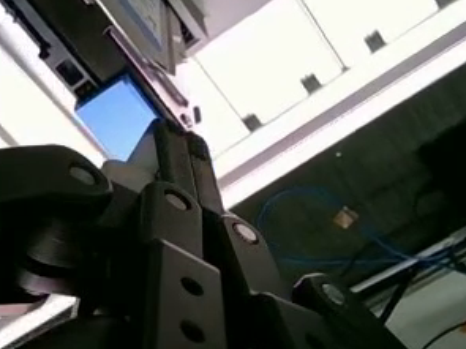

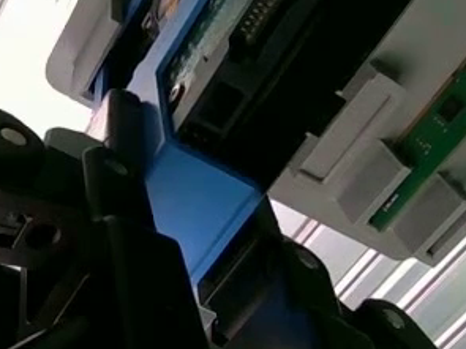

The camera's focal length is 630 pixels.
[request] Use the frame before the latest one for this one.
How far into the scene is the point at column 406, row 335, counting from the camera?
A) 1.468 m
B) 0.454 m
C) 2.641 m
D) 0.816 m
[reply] A)
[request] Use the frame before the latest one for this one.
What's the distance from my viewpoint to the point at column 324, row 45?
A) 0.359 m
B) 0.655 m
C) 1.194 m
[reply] A)
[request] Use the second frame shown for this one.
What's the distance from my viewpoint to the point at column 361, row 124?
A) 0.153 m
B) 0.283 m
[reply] B)
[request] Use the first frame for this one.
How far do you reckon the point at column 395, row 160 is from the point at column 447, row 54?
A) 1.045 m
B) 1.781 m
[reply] A)
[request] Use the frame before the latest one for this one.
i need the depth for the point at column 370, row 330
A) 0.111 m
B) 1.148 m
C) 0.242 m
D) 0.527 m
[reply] A)
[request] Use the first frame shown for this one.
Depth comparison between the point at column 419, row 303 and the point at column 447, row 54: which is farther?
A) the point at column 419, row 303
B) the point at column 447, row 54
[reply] A)
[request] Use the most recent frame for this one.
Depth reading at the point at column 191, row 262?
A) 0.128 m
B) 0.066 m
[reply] A)
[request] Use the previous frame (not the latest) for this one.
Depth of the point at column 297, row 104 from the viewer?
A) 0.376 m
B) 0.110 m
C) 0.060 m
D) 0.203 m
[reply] A)
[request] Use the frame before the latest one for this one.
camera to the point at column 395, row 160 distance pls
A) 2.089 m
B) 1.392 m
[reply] B)
